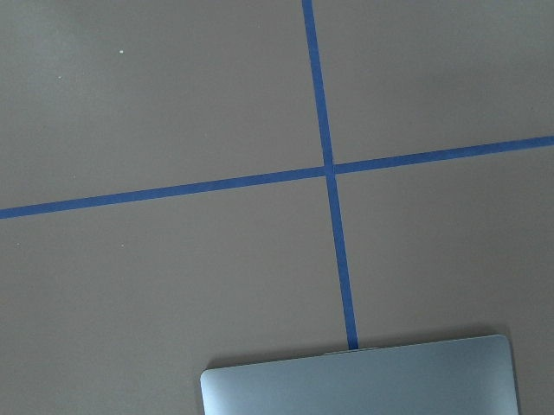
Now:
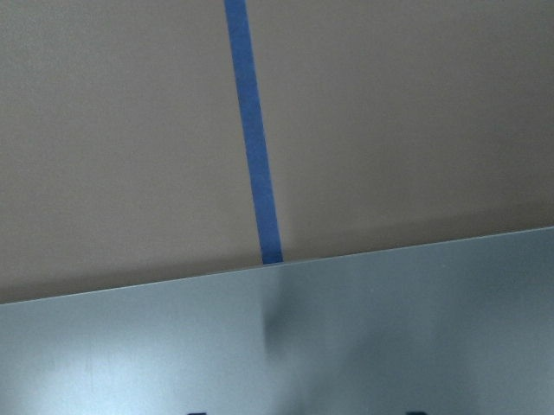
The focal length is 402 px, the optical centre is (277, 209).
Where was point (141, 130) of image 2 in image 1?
[303, 279]
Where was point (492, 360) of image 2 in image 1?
[472, 396]
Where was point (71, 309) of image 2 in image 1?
[268, 367]
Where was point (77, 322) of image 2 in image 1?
[271, 374]
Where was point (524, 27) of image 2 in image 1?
[489, 239]
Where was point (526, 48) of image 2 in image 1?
[490, 249]
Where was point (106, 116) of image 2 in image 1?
[286, 272]
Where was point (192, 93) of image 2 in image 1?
[329, 263]
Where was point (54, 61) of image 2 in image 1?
[261, 245]
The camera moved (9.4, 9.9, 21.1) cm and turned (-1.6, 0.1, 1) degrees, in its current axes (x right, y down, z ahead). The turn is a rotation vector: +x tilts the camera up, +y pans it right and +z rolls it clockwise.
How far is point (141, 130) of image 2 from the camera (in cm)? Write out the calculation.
Same point in image 1: (303, 279)
Lens distortion: small
With the camera's turn undone = (303, 279) rotated by (1.6, -0.1, -1) degrees = (303, 267)
Shift in x = 303 - 141 = 162 px
Pixels from centre = 303 - 277 = 26 px
Depth = (focal length × move right - pixels from centre × move ahead) / shift = (402 × 9.4 - 26 × 21.1) / 162 = (3778.8 - 548.6) / 162 = 3230.2 / 162 = 19.9 cm
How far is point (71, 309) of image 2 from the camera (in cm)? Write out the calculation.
Same point in image 1: (268, 367)
Lens distortion: small
With the camera's turn undone = (268, 367) rotated by (1.6, -0.1, -1) degrees = (270, 354)
Shift in x = 270 - 71 = 199 px
Pixels from centre = 270 - 277 = -7 px
Depth = (focal length × move right - pixels from centre × move ahead) / shift = (402 × 9.4 - (-7) × 21.1) / 199 = (3778.8 - (-147.7)) / 199 = 3926.5 / 199 = 19.7 cm
